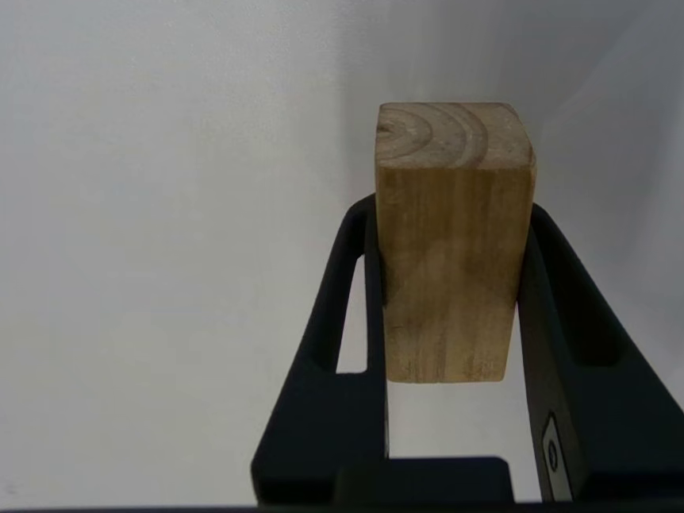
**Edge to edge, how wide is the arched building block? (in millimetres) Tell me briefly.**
Something like 29 mm.

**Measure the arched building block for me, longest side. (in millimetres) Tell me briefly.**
I'd put the arched building block at 65 mm.

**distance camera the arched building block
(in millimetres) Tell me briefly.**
About 102 mm from the camera.

